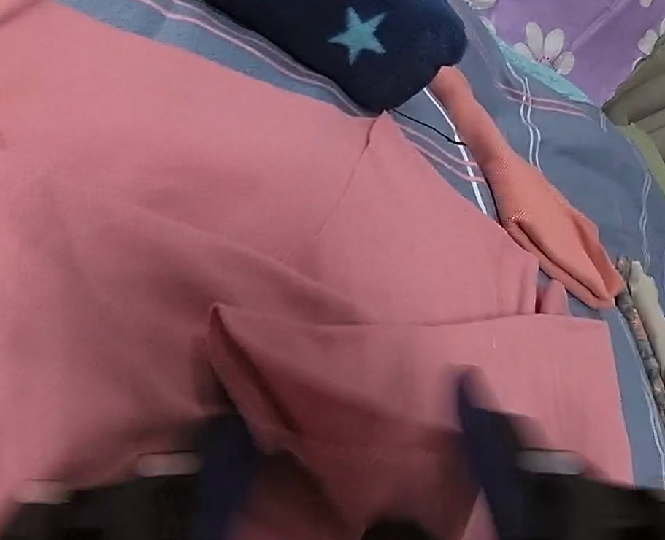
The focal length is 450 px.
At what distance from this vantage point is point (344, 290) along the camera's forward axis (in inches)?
5.99

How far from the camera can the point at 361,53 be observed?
7.43 inches

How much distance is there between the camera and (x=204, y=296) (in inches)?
4.60

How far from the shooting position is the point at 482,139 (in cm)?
29.6

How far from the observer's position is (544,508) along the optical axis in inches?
2.62

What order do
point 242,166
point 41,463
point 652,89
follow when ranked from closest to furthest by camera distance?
point 41,463 < point 242,166 < point 652,89

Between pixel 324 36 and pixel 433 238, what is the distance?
10.5cm

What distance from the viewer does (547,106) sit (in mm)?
633

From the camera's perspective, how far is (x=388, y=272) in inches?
6.74

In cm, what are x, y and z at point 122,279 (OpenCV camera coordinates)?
(-5.3, 0.3, 10.5)

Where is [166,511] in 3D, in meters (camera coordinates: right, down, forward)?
(-0.031, 0.044, 0.070)

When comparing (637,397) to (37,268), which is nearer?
(37,268)

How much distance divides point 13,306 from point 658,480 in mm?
518

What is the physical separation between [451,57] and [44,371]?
0.684 ft

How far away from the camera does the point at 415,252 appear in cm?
18.7

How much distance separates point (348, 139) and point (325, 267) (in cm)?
6.5

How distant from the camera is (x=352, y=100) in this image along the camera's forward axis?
0.697 ft

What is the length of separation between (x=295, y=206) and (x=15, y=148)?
0.092m

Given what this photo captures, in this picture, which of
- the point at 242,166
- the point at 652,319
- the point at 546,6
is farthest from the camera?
the point at 546,6

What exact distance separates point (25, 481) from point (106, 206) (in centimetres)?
7.2

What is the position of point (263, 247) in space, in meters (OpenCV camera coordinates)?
(-0.021, -0.007, 0.137)

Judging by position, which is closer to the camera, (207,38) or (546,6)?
(207,38)

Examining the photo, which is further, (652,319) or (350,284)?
(652,319)
